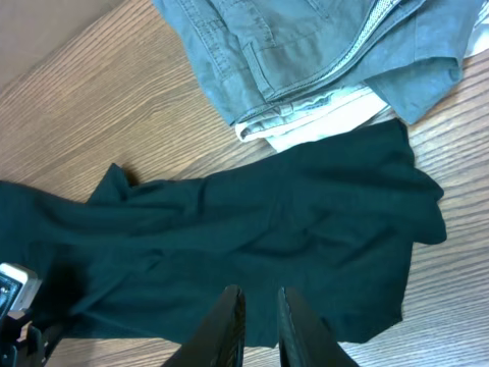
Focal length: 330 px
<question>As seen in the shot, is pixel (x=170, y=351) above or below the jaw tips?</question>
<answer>below</answer>
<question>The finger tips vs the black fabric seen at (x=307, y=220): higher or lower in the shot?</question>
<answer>lower</answer>
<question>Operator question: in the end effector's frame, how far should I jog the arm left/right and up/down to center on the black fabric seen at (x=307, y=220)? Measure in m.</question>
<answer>right 0.047 meters and down 0.105 meters</answer>
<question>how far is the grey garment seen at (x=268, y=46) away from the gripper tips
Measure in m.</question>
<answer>0.226 meters</answer>
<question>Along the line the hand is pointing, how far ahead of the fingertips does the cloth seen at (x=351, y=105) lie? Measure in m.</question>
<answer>0.247 meters</answer>
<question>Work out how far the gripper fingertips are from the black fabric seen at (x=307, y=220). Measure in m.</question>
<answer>0.248 meters</answer>
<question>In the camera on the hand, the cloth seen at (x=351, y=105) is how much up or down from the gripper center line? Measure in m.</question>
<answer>up 0.007 meters</answer>
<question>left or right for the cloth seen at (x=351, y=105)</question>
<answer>right</answer>
